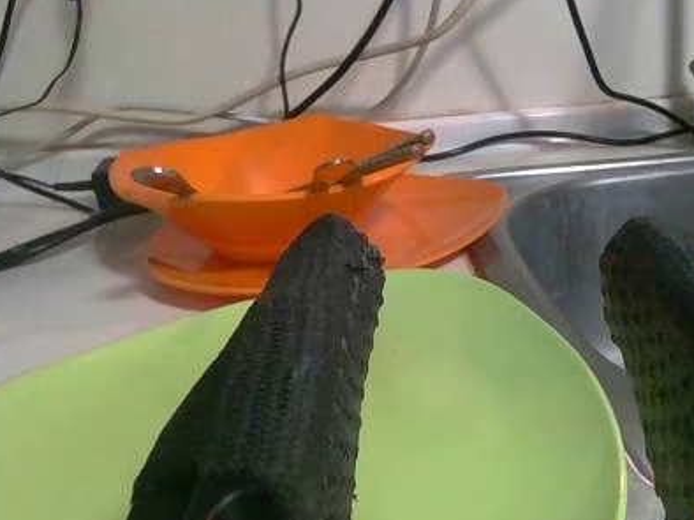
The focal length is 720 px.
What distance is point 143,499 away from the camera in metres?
0.06

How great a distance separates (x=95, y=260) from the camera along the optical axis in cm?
47.4

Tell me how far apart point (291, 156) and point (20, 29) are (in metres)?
0.26

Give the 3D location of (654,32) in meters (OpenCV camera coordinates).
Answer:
(0.277, -0.205, 0.597)

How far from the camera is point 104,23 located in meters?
0.59

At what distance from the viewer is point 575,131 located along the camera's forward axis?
618 mm

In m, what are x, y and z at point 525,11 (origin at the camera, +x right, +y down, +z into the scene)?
(0.155, -0.217, 0.591)

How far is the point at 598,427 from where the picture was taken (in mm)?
228

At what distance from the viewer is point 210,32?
0.59 meters

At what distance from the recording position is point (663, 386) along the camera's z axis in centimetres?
8.0

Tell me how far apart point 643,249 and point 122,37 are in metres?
0.58

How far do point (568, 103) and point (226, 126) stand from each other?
0.30m

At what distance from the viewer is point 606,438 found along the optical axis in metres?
0.22

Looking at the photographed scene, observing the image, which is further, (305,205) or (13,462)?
(305,205)

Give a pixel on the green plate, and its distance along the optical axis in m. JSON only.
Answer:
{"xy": [448, 438], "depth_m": 0.248}

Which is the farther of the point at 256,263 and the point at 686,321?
the point at 256,263

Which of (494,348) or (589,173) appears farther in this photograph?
(589,173)

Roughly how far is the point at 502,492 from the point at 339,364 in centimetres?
16.2
